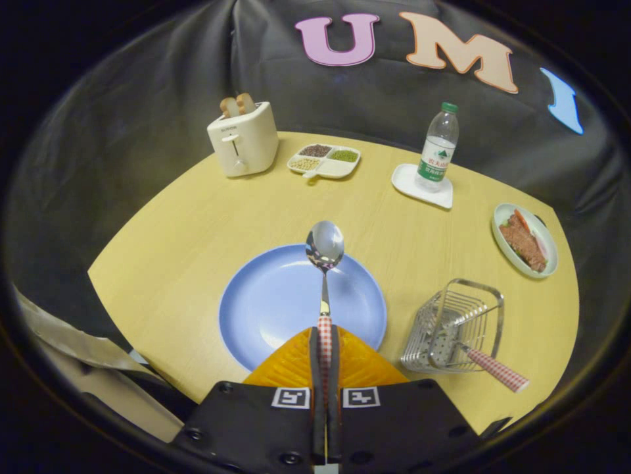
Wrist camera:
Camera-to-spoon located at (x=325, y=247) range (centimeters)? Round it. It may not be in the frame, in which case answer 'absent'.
The camera is 21 centimeters from the spoon located at (x=325, y=247).
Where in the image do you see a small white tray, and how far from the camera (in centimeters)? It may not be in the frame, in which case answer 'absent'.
(x=420, y=187), 42 centimeters
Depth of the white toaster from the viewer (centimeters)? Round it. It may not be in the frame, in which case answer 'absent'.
Approximately 40 centimeters.
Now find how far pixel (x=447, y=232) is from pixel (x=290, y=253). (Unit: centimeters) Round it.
About 28 centimeters, straight-line.
